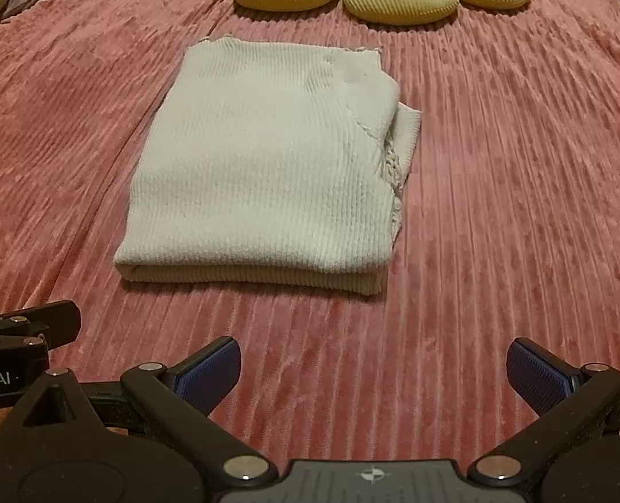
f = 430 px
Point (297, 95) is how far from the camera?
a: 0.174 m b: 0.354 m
b: 0.354 m
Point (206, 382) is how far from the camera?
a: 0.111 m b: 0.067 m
a: 0.111 m
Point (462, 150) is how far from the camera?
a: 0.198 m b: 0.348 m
b: 0.348 m
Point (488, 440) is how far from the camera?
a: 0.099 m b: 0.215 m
b: 0.215 m
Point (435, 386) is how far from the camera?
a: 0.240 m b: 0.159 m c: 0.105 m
a: 0.240 m
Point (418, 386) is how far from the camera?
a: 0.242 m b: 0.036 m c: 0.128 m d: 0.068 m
a: 0.242 m
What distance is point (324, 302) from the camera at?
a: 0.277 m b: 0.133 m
a: 0.277 m
